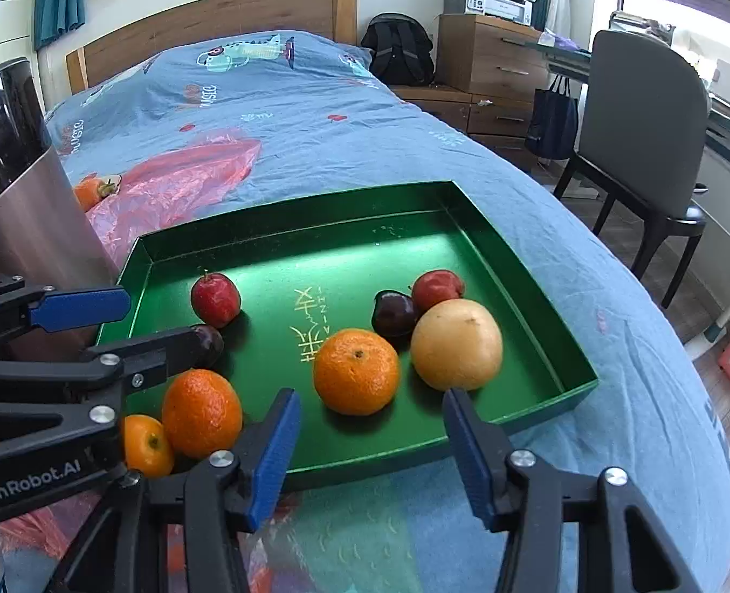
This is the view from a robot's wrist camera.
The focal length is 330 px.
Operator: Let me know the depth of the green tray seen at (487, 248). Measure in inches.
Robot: about 9.8 in
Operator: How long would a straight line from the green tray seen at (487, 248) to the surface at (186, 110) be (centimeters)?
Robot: about 99.7 cm
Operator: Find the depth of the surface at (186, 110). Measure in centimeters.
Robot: about 79.2 cm
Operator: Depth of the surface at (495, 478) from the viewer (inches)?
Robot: about 2.6 in
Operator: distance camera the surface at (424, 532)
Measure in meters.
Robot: about 0.123 m
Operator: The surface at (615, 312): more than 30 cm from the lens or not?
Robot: no
